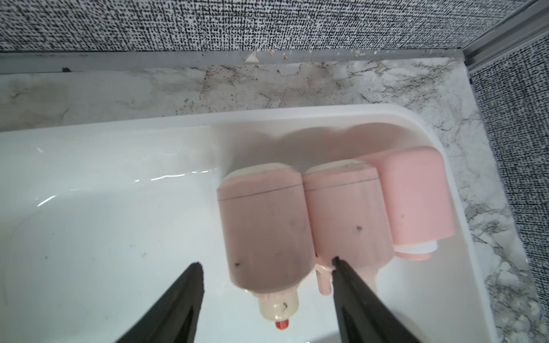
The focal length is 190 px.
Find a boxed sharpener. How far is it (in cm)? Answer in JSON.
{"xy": [267, 231], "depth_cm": 10.1}
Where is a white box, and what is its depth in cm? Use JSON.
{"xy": [118, 124], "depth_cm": 11.0}
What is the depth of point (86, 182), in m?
0.15
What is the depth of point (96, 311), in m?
0.15
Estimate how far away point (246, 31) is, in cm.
21.8
